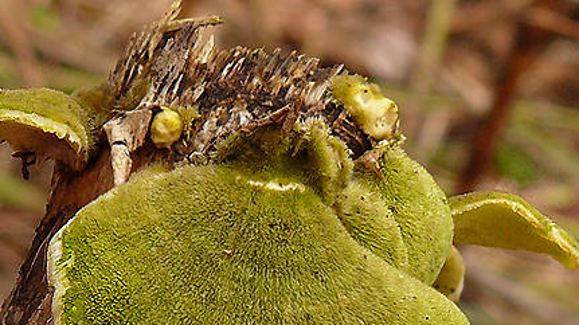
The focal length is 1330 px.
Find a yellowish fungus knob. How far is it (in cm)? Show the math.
Location: (367, 105)
Endpoints: (337, 77), (394, 133)
Size in pixels = √((394 - 337)² + (133 - 77)²) = 80 px
Real size ≈ 1.2 cm
Depth = focal length · real size / size in pixels = 1330 · 1.2 / 80 = 19.9 cm
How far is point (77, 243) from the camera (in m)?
0.174
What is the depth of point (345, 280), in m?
0.183
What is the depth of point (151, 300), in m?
0.173
